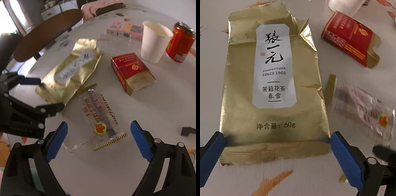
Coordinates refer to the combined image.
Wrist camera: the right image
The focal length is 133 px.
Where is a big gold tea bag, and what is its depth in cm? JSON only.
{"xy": [275, 85], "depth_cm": 12.3}
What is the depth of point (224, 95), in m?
0.125
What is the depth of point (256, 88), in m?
0.124
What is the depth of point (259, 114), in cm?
11.8
